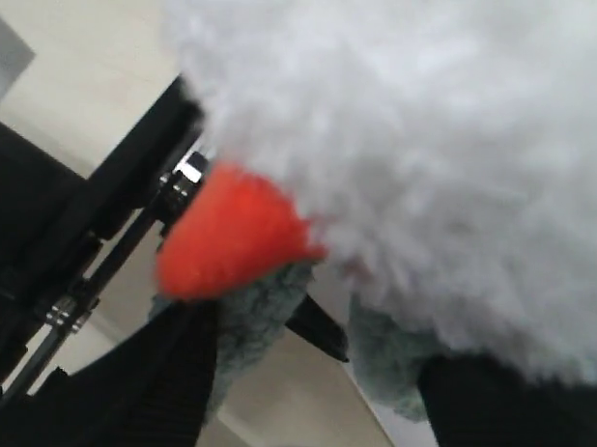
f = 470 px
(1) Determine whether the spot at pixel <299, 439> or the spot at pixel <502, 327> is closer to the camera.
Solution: The spot at pixel <502, 327>.
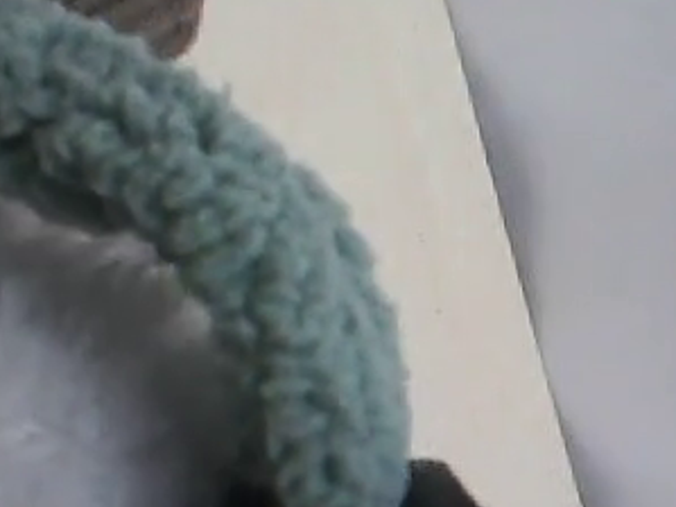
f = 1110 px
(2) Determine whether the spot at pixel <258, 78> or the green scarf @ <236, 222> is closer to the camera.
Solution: The green scarf @ <236, 222>.
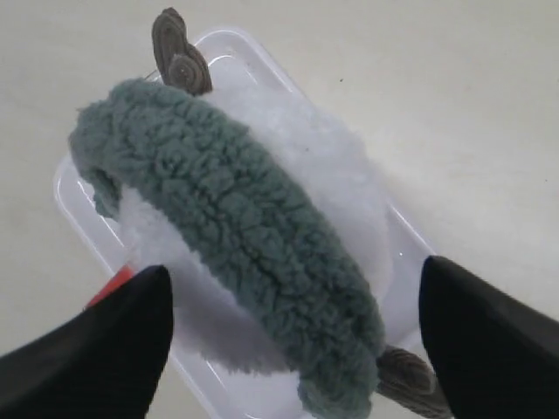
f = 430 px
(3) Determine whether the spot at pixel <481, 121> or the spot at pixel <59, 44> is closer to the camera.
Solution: The spot at pixel <481, 121>.
